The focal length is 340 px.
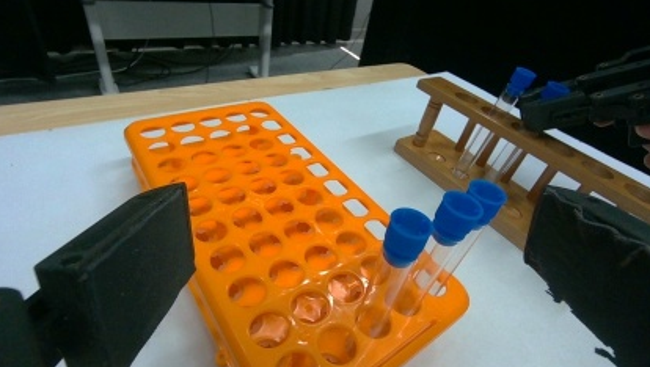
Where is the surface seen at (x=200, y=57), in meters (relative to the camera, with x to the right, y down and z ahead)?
(-0.747, -0.756, 2.037)

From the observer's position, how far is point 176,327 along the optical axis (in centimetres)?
19.7

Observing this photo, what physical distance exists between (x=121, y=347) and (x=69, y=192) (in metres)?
0.258

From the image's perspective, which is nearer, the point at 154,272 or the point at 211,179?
the point at 154,272

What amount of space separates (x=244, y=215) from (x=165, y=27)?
1635 mm

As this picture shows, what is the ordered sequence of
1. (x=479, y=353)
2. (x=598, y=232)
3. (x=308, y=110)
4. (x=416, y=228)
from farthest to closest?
(x=308, y=110)
(x=479, y=353)
(x=416, y=228)
(x=598, y=232)

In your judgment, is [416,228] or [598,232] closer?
[598,232]

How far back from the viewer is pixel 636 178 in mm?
432

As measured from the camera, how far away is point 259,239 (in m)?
0.198

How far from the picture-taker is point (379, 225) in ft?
0.952

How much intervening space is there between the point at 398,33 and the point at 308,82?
3.528ft

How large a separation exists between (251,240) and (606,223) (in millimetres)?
163

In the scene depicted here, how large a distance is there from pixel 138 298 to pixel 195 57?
7.323 ft

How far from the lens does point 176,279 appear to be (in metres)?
0.078

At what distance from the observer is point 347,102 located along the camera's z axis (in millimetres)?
462

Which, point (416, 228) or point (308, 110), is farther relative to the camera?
point (308, 110)

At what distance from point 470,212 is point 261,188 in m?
0.142

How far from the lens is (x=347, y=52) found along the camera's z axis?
2559 millimetres

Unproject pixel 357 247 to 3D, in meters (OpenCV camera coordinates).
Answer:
(0.019, 0.038, 0.206)

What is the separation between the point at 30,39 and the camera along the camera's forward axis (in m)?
1.243

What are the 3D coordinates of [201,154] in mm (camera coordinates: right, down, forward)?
(-90, -21, 249)

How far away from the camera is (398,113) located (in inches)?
18.20

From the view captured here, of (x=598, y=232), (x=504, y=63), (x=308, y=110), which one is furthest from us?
(x=504, y=63)
